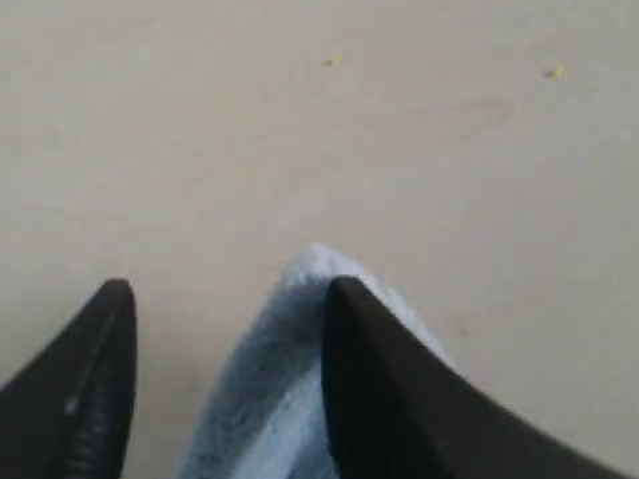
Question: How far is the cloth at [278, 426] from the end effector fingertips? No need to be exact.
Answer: Approximately 2 cm

